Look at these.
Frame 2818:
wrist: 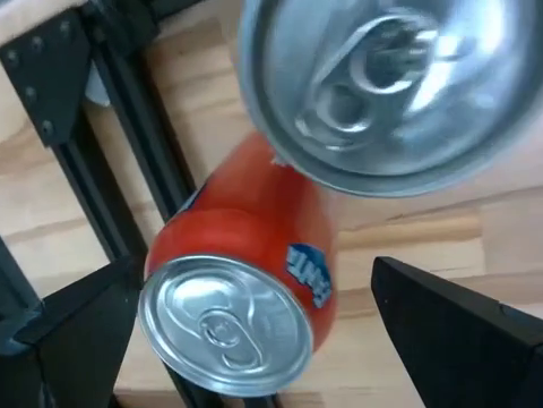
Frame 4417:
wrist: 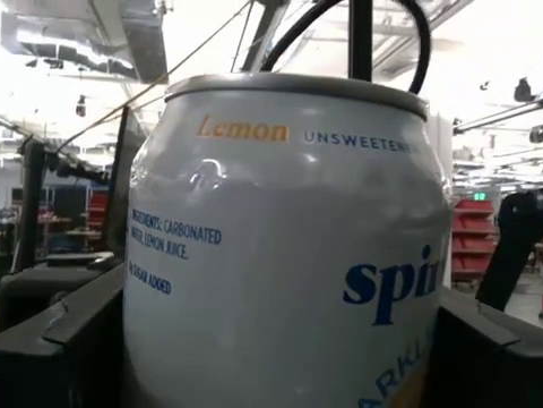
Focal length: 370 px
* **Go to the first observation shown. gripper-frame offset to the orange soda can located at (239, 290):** left 0.2 inches / down 0.0 inches / back 0.4 inches
